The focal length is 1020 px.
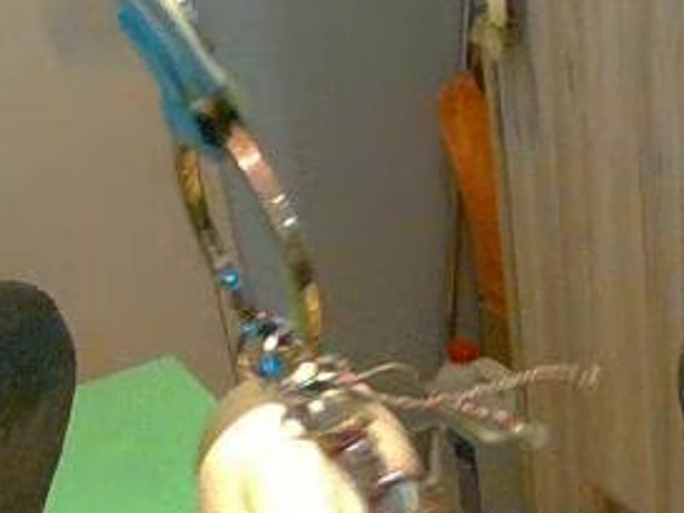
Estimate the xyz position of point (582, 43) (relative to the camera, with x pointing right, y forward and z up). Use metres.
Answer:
(0.204, 0.864, 0.181)

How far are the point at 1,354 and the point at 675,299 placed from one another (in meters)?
0.838

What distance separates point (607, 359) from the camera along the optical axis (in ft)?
3.147

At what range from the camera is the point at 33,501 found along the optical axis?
8.9cm

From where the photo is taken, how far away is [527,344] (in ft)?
3.482

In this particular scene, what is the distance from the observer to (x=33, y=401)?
91 millimetres

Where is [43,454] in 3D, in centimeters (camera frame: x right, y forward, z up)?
(-2.8, 9.3, -1.9)

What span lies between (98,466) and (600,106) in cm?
50.8

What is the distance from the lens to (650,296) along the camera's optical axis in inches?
34.93

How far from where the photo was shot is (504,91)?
971 mm

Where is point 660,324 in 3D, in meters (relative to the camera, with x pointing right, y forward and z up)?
(0.277, 0.886, -0.060)

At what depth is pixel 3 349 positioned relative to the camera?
86 millimetres

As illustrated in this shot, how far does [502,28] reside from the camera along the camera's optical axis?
2.986 ft

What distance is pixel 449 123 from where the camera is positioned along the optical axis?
1.170m
